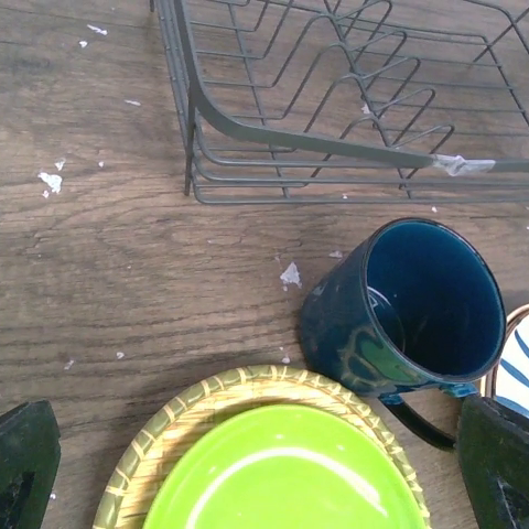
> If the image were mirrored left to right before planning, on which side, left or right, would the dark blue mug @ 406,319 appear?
Left
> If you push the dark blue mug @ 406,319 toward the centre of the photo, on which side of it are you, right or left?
Right
